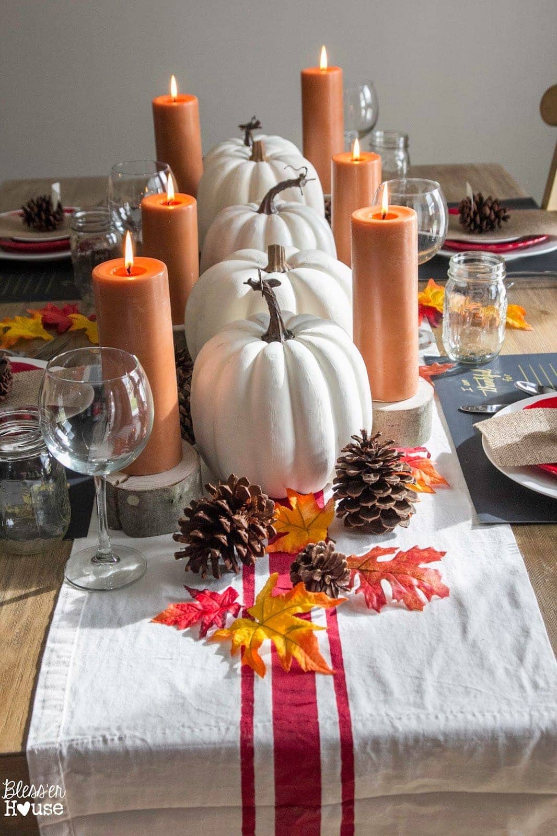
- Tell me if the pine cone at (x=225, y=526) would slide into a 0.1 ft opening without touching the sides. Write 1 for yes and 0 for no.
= 0
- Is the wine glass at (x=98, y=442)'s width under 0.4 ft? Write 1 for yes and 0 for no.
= 1
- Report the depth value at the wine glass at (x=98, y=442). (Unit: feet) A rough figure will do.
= 4
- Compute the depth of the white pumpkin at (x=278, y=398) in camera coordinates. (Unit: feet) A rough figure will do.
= 4
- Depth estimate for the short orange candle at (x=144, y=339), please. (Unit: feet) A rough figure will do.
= 4
